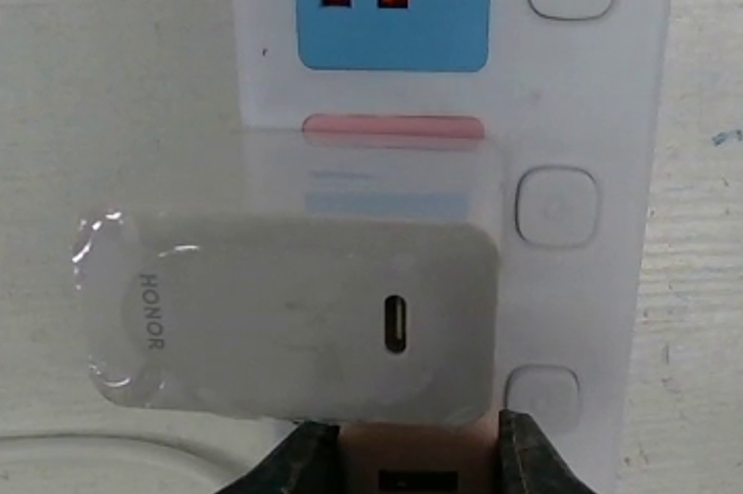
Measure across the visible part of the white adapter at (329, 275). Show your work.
Physical size: about 5.3 cm
Edges: (75, 265), (496, 283)
Size in pixels = sqrt((496 - 75)^2 + (283 - 265)^2) = 421 px
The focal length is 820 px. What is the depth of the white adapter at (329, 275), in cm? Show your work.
Distance from the camera = focal length * physical size / size in pixels = 820 * 5.3 / 421 = 10.3 cm
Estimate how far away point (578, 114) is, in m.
0.149
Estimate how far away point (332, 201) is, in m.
0.103
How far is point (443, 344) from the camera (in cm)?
10.4
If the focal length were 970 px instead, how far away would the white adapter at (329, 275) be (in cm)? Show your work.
Distance from the camera = focal length * physical size / size in pixels = 970 * 5.3 / 421 = 12.2 cm
